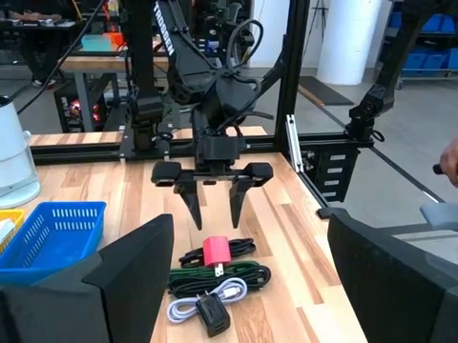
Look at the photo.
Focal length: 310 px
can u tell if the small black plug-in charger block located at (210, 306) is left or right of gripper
Left.

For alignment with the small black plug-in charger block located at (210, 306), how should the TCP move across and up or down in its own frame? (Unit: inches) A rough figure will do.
Left: 1 inch; down: 9 inches.

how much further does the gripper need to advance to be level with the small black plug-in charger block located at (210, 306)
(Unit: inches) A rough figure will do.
8 inches.

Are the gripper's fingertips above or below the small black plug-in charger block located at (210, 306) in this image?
The gripper's fingertips appear above the small black plug-in charger block located at (210, 306) in the image.

